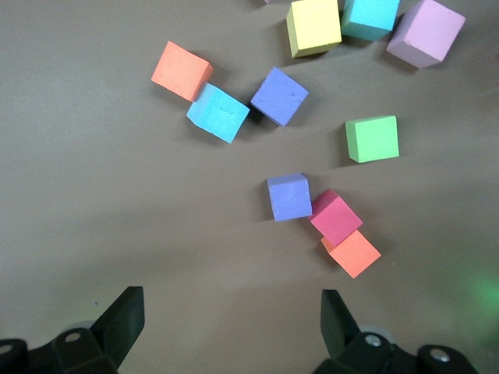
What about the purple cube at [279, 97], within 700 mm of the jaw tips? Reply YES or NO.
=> YES
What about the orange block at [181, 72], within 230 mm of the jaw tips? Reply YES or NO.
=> NO
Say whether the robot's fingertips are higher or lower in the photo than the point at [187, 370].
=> higher
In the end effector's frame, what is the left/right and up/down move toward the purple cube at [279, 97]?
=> right 49 mm; up 170 mm
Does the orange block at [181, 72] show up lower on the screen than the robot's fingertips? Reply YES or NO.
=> NO
